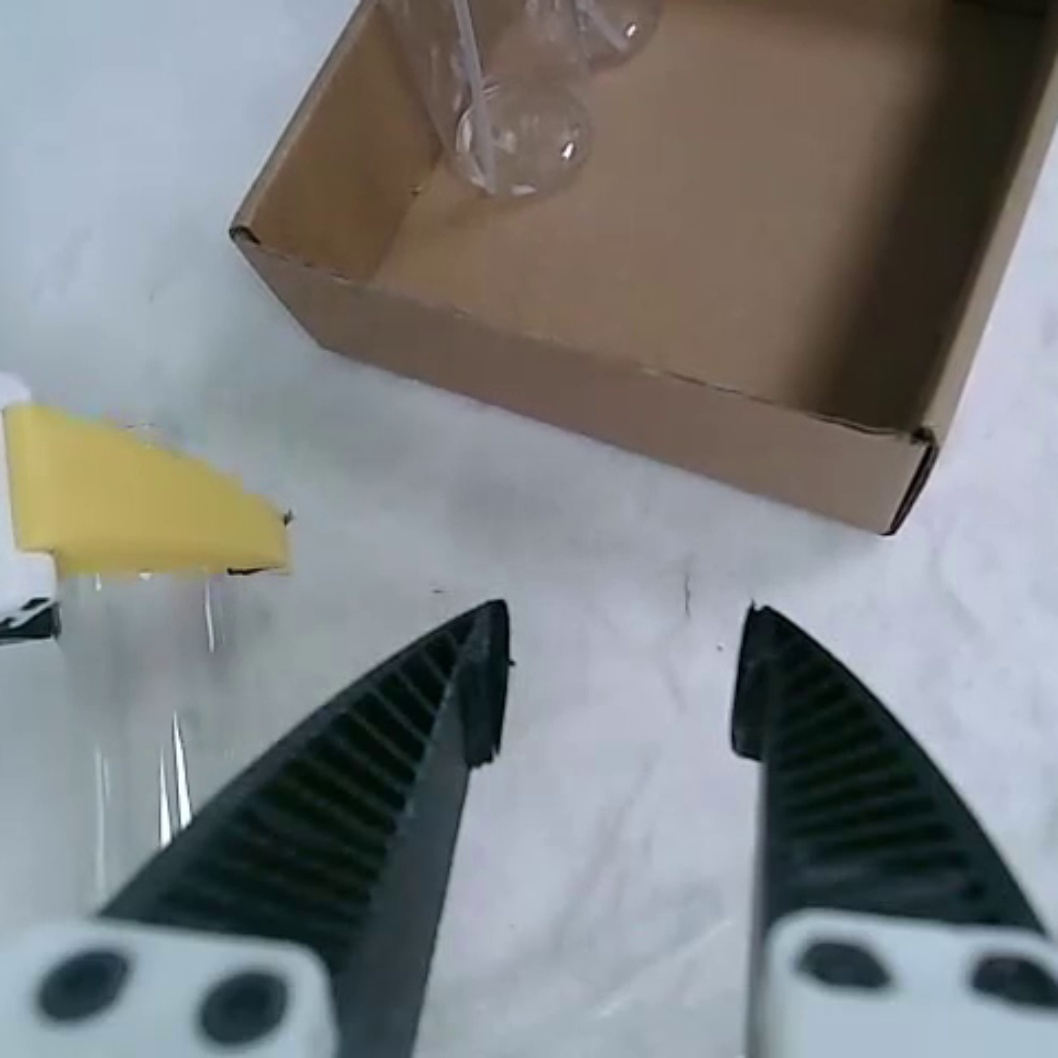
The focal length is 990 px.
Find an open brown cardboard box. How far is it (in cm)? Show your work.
Position in the image: (605, 397)
Opposite edges: (333, 49), (1002, 273)
Size in pixels = √((1002 − 333)² + (273 − 49)²) = 706 px
Actual size ≈ 15.8 cm
Depth = focal length × actual size ÷ size in pixels = 990 × 15.8 ÷ 706 = 22.2 cm
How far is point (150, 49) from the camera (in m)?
0.327
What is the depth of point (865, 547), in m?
0.230
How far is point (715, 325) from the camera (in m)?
0.258
